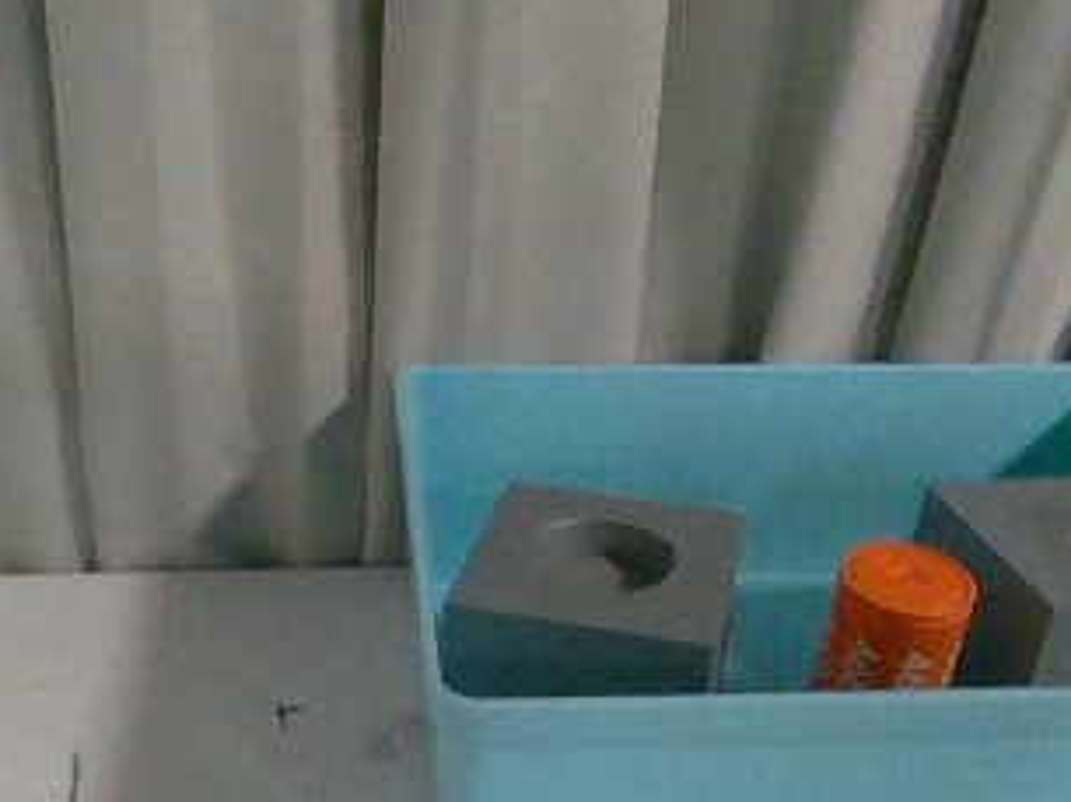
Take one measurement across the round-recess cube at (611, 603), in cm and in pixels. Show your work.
Real span ~ 9.0 cm
Edges: (455, 584), (730, 619)
Span in the image = sqrt((730 - 455)**2 + (619 - 584)**2) = 277 px
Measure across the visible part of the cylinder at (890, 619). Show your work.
Real span ~ 4.2 cm
Edges: (834, 608), (968, 636)
Span in the image = sqrt((968 - 834)**2 + (636 - 608)**2) = 137 px
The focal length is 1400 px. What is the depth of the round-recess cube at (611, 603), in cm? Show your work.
Distance = focal length * real span / span in the image = 1400 * 9.0 / 277 = 45.5 cm
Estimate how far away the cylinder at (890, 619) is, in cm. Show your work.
Distance = focal length * real span / span in the image = 1400 * 4.2 / 137 = 42.9 cm
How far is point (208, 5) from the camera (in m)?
0.49
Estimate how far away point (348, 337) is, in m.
0.57
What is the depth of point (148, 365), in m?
0.57
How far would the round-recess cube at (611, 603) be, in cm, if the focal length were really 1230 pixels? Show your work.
Distance = focal length * real span / span in the image = 1230 * 9.0 / 277 = 40.0 cm
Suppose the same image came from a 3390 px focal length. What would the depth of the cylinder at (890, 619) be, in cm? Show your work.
Distance = focal length * real span / span in the image = 3390 * 4.2 / 137 = 103.9 cm
